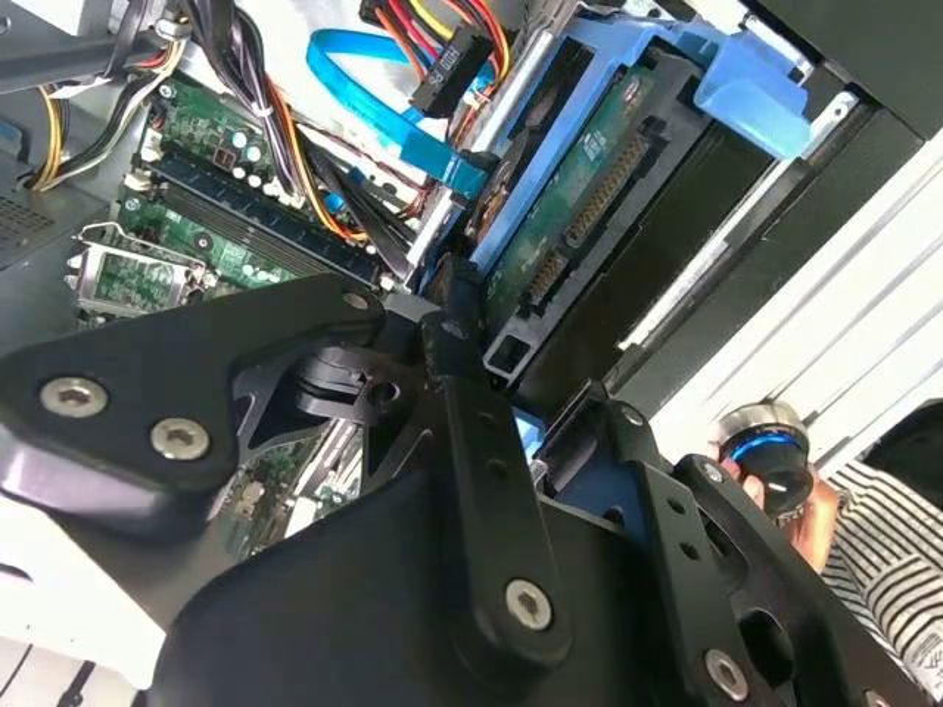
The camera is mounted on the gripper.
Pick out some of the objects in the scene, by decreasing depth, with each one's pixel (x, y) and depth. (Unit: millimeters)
green motherboard: [254, 516], 420 mm
green motherboard: [236, 267], 359 mm
green motherboard: [193, 120], 314 mm
black power connector: [439, 95], 151 mm
green motherboard: [587, 178], 118 mm

